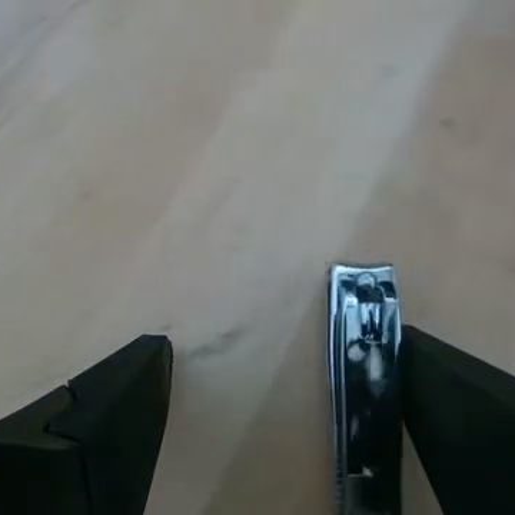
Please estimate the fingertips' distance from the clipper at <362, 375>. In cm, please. around 2.0 cm
